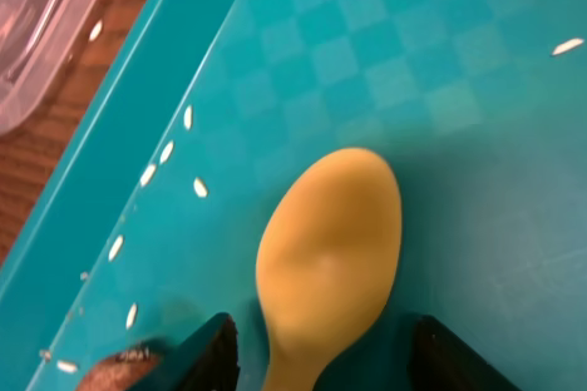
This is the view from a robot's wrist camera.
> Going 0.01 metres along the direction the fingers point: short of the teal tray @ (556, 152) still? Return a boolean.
true
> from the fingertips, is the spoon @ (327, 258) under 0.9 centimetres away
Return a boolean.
false
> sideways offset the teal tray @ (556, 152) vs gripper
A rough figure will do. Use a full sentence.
Centering the tool tip on the teal tray @ (556, 152) calls for a sideways translation of 2 inches to the right.
